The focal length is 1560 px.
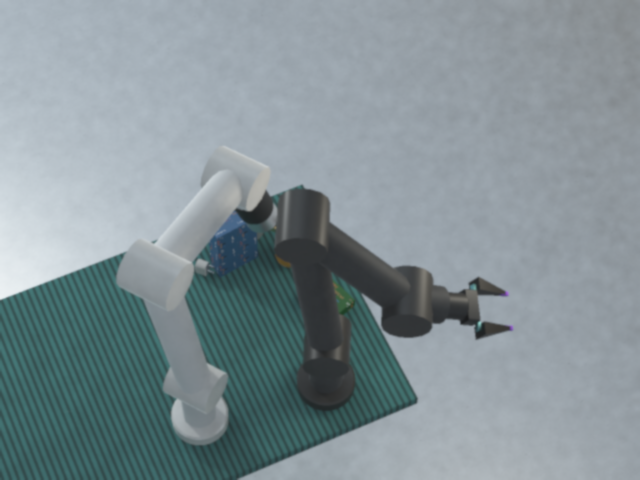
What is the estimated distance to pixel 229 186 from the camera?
2.773m

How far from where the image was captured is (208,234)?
2686 millimetres

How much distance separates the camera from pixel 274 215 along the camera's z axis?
2989 mm

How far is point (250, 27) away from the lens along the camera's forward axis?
478.6 cm

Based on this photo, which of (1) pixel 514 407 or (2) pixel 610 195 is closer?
(1) pixel 514 407

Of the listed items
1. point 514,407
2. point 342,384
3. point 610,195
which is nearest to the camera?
point 342,384

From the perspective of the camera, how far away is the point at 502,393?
416.6 cm

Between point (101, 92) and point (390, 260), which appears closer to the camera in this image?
point (390, 260)

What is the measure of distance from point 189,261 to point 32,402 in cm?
79.0

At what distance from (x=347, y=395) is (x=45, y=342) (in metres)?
0.655

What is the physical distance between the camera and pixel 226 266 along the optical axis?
3384mm

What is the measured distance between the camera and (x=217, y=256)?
333.4cm

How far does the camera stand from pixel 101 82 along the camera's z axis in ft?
15.336

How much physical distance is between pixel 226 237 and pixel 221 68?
151.4cm

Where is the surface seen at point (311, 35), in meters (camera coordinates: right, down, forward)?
(-0.026, -0.625, 4.773)

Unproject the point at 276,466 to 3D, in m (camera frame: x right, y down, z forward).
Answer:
(-0.113, 0.588, 4.053)

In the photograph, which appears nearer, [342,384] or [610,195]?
[342,384]

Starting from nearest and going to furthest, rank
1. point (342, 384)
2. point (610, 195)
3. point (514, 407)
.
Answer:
point (342, 384) < point (514, 407) < point (610, 195)

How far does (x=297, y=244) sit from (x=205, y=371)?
1.398 feet

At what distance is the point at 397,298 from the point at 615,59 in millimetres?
2176

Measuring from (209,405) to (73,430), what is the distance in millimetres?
339

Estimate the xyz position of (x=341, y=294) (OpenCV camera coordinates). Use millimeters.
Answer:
(46, 117, 3358)

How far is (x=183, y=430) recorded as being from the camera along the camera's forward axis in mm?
3184
